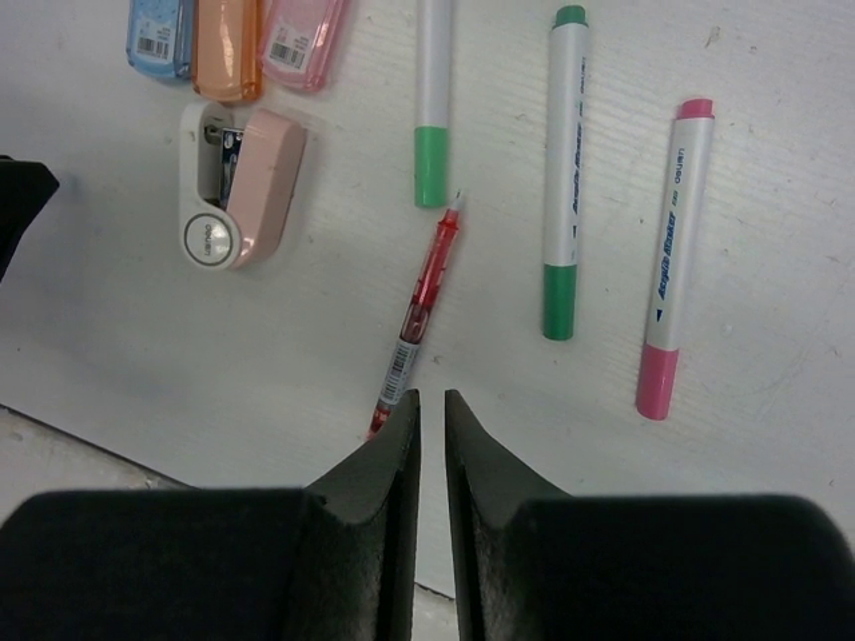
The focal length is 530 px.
distance gripper fingertips→the red pen located at [429, 283]? Measure in cm. Tell me briefly. Straight-line range from the fingertips to the red pen located at [429, 283]: 7.6 cm.
